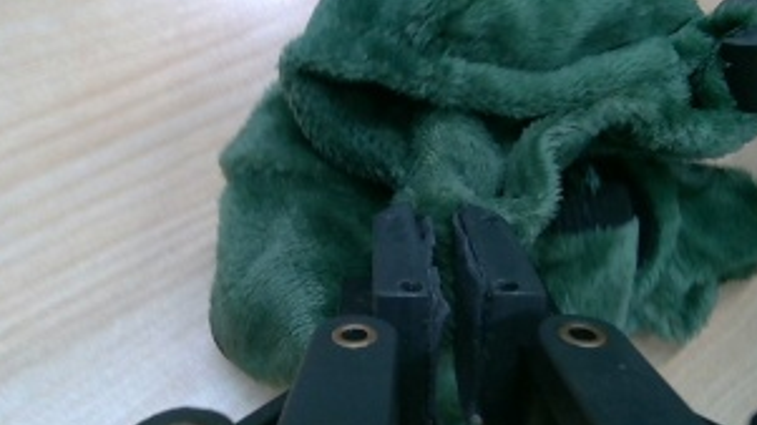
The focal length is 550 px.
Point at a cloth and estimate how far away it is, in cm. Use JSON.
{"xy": [519, 96], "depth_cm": 12.8}
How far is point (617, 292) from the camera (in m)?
0.12
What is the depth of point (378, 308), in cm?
7.8
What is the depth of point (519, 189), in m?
0.11
